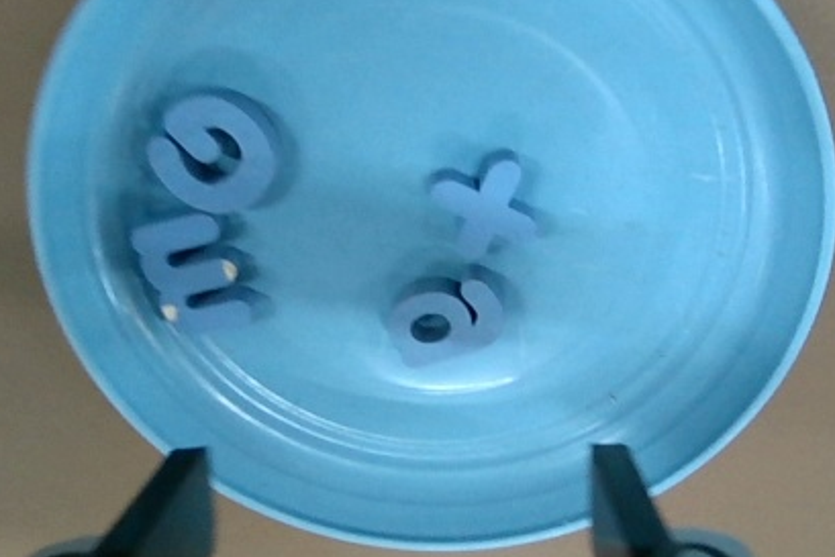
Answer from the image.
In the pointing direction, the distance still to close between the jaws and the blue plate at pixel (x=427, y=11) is 39 mm.
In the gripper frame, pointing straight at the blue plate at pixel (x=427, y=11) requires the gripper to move up.
